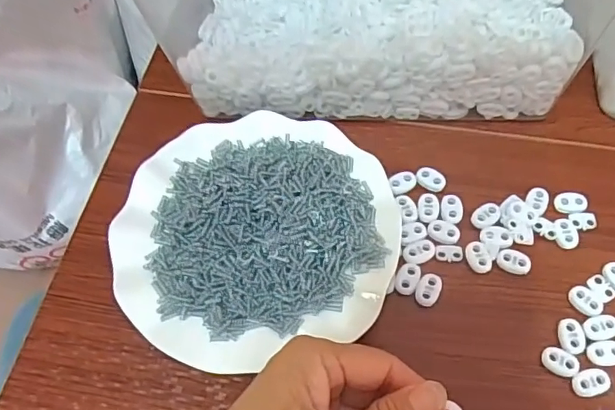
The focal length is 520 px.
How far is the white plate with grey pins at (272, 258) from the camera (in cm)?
35.2
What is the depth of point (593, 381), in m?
0.32
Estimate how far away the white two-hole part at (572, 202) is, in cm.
37.3
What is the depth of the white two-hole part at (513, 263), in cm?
35.3
